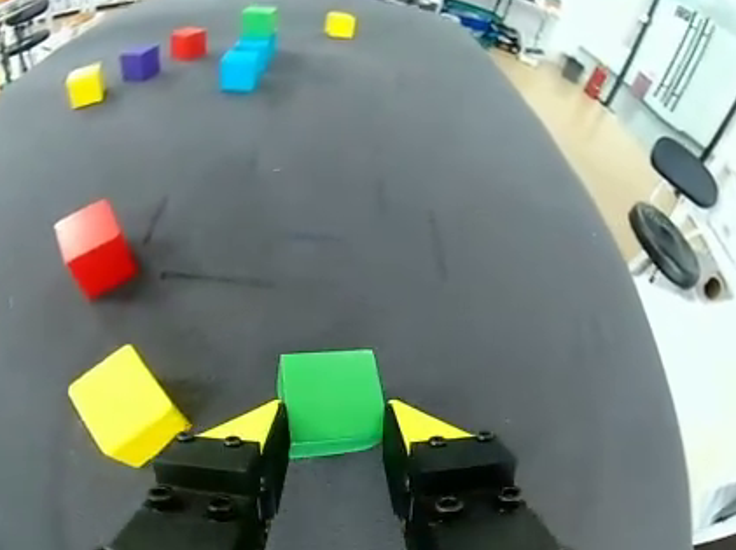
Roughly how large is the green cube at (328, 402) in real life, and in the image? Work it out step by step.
True size ≈ 2.8 cm
Opposite edges: (285, 407), (383, 397)
Size in pixels = sqrt((383 - 285)^2 + (407 - 397)^2) = 99 px
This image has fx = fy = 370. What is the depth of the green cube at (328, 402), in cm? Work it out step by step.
Distance from the camera = focal length * true size / size in pixels = 370 * 2.8 / 99 = 10.5 cm
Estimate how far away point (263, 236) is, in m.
0.193
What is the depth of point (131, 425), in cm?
9.6
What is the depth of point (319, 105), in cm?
29.0
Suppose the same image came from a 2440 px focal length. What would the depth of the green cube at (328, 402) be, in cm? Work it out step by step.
Distance from the camera = focal length * true size / size in pixels = 2440 * 2.8 / 99 = 69.0 cm
